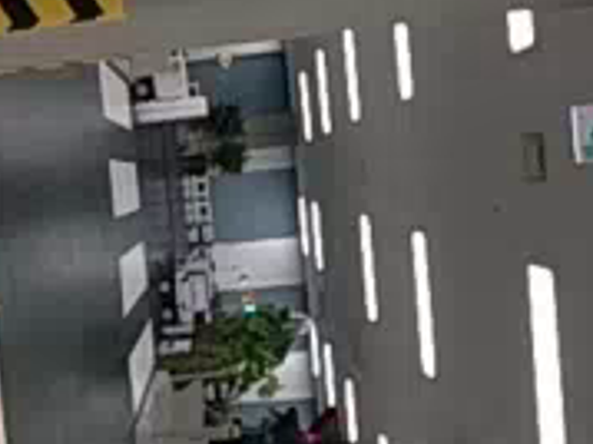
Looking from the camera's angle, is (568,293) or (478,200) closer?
(568,293)

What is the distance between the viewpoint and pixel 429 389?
6.845 meters

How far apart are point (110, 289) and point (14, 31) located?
14.097 feet

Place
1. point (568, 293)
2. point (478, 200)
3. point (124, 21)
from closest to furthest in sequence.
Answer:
1. point (124, 21)
2. point (568, 293)
3. point (478, 200)

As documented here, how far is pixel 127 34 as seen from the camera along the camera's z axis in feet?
7.562

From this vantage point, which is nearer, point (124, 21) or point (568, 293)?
point (124, 21)

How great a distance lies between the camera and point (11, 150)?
3589 millimetres

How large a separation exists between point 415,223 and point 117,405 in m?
3.071

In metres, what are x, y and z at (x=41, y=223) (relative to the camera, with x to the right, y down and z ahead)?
(-1.516, 0.011, 4.086)

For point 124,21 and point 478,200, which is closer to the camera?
point 124,21

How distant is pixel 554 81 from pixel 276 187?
6819 millimetres

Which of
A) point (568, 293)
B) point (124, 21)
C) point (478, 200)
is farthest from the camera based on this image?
point (478, 200)

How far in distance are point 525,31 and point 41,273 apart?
2.956 meters

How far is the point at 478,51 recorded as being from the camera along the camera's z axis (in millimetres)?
4841

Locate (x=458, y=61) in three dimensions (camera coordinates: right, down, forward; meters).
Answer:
(1.077, -1.109, 5.231)

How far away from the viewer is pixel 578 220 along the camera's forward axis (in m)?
3.782

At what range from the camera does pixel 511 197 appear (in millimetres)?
4528

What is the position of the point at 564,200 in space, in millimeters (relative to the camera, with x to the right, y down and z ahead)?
(1293, -110, 3886)

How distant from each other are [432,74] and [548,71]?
1.943 m

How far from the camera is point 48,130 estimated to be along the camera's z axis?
434.9 cm

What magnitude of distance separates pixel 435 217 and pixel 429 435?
212.0 centimetres

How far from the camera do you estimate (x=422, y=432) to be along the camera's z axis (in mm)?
7145

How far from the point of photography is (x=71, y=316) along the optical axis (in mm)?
4654
